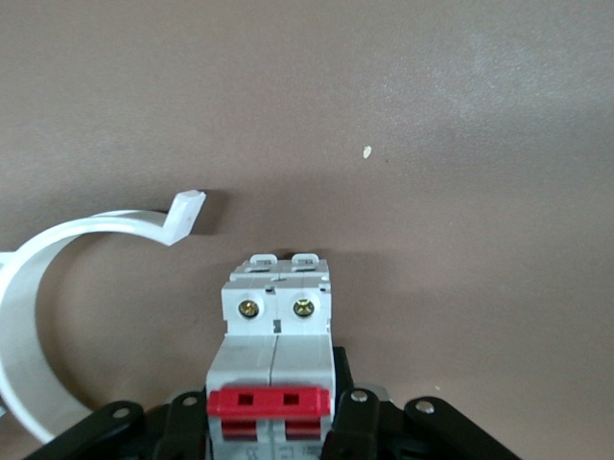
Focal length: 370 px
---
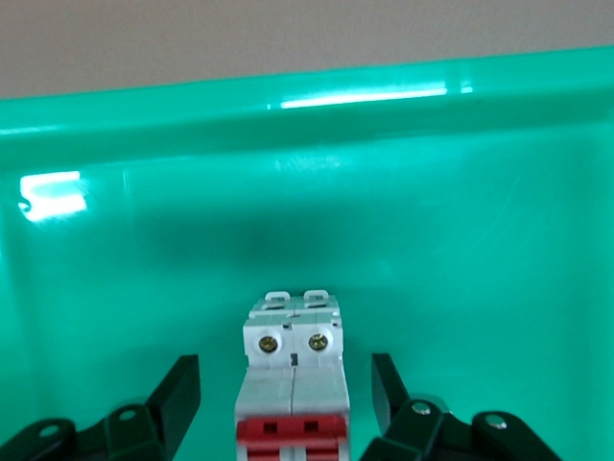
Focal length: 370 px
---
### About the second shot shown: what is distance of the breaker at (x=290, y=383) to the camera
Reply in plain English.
The breaker at (x=290, y=383) sits 12.7 centimeters from the camera.

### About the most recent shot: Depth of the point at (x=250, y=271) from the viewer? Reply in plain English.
The depth at the point at (x=250, y=271) is 17.2 centimeters.

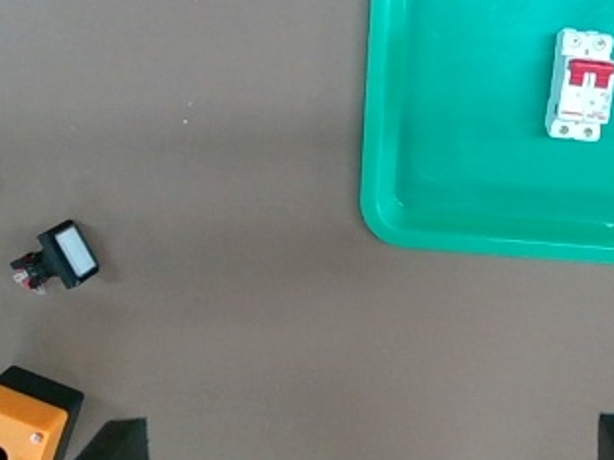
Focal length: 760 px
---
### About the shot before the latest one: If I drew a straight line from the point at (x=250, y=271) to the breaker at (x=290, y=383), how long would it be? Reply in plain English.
Between the point at (x=250, y=271) and the breaker at (x=290, y=383), the distance is 6.0 centimeters.

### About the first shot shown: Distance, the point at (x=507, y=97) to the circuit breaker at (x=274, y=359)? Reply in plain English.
The Euclidean distance from the point at (x=507, y=97) to the circuit breaker at (x=274, y=359) measures 13.2 centimeters.

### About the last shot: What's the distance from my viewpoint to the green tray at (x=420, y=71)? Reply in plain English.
The distance between the lens and the green tray at (x=420, y=71) is 57.6 centimeters.

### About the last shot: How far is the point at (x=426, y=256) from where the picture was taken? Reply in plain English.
The distance between the camera and the point at (x=426, y=256) comes out to 61.8 centimeters.

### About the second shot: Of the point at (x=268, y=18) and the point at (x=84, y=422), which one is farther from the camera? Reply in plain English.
From the camera's viewpoint, the farther of the point at (x=84, y=422) and the point at (x=268, y=18) is the point at (x=84, y=422).

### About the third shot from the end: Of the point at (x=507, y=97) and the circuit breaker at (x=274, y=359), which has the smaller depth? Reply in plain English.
Between the point at (x=507, y=97) and the circuit breaker at (x=274, y=359), the one more in the foreground is the circuit breaker at (x=274, y=359).

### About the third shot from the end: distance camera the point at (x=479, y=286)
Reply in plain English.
The estimated depth of the point at (x=479, y=286) from the camera is 16.1 centimeters.

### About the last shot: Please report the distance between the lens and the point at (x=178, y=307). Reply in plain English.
The distance between the lens and the point at (x=178, y=307) is 67.5 centimeters.

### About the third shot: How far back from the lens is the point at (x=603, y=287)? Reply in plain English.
The estimated depth of the point at (x=603, y=287) from the camera is 59.5 centimeters.

